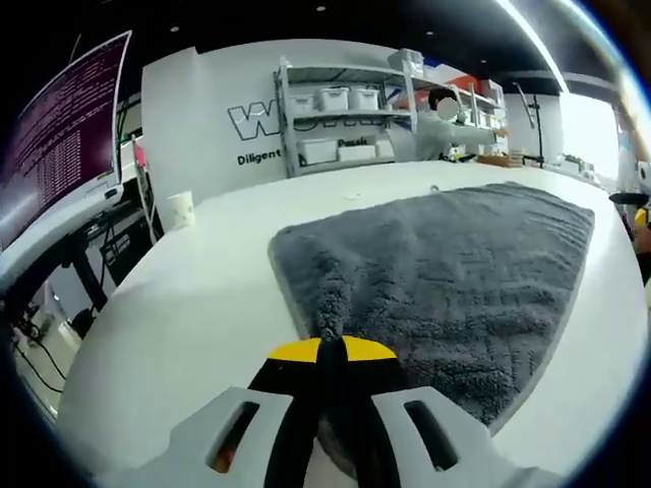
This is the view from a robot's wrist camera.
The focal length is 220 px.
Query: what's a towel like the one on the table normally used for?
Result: It's normally used for drying or wiping things.
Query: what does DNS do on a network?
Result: DNS translates domain names into IP addresses.
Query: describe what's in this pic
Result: A gripper is at the edge of a grey fluffy towel on a white table, with a cup, a monitor and metal shelves holding white bins around it.
Query: Compare the spot at <254, 169> with the white table located at <193, 296>: which one is closer to the camera?
Result: the white table located at <193, 296>
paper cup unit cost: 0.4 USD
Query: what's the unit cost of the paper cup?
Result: The paper cup costs 0.4 USD per unit.
Query: Please estimate how far the grey fluffy towel located at <448, 259> lies from the spot at <470, 399>. (in m)
Result: roughly 0.132 metres
Query: Which object, the paper cup located at <179, 208> or the grey fluffy towel located at <448, 259>, has more distance to the camera?
Result: the paper cup
